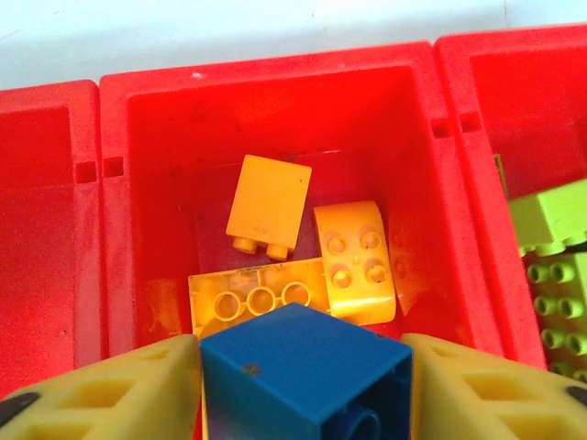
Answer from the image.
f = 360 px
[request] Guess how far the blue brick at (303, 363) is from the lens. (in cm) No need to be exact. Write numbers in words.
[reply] Seven centimetres.
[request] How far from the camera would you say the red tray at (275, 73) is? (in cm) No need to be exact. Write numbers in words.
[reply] Thirteen centimetres.
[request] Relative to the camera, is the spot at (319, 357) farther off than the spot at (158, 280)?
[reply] No.
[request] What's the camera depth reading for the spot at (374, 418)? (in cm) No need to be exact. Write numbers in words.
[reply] Seven centimetres.
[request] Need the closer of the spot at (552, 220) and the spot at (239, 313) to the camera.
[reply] The spot at (552, 220).
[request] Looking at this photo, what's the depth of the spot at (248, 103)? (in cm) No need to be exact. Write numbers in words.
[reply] Fourteen centimetres.
